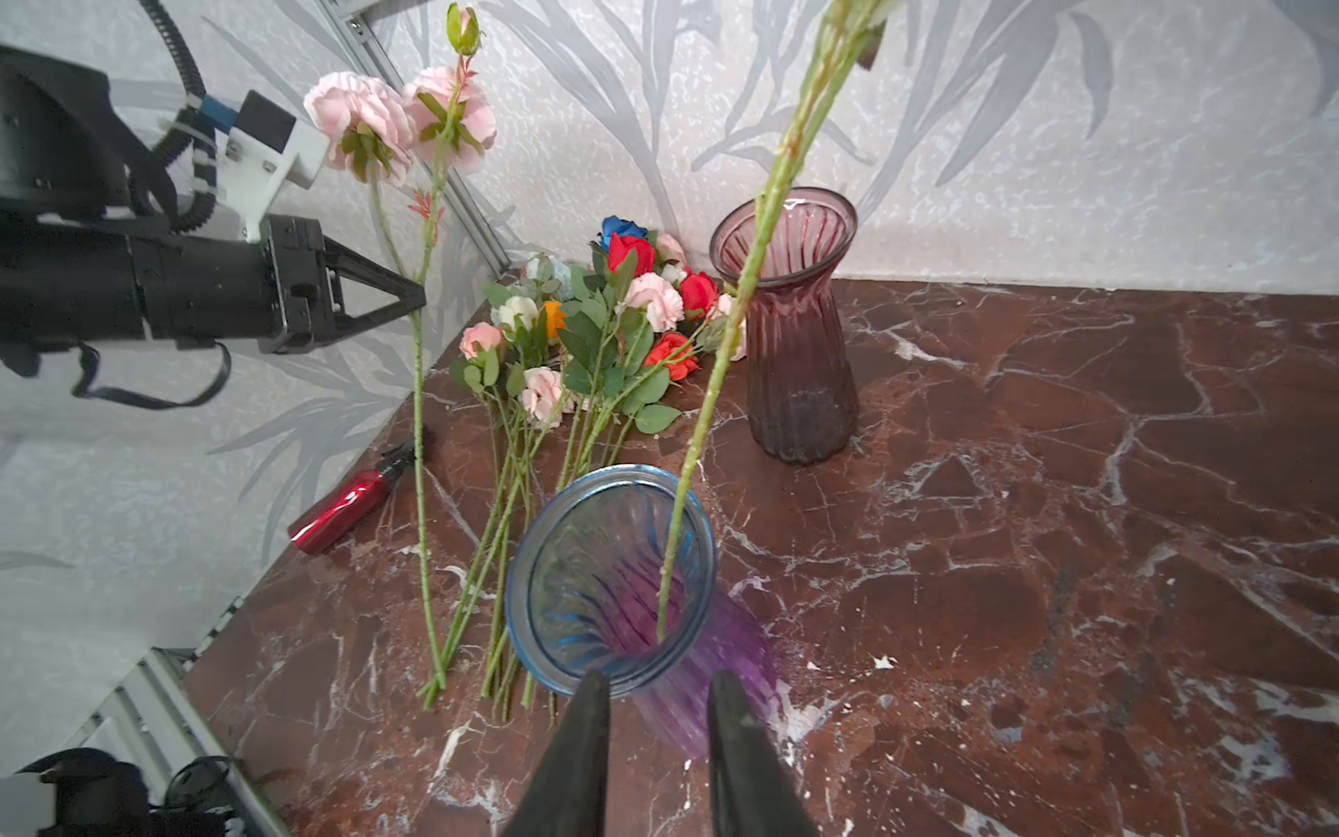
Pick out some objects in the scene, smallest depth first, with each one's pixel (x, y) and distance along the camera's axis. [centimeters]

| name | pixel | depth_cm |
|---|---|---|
| dark purple glass vase | [803, 402] | 39.4 |
| red artificial rose | [620, 247] | 54.0 |
| red artificial rose | [672, 342] | 55.0 |
| red artificial rose | [700, 295] | 56.4 |
| red spray bottle | [364, 490] | 59.5 |
| white artificial rose | [524, 308] | 63.8 |

